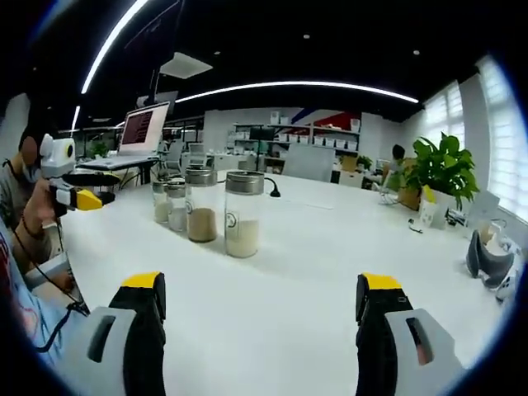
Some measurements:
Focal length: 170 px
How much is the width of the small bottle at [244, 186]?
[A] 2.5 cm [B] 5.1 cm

B

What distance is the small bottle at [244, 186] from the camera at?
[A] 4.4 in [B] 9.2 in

B

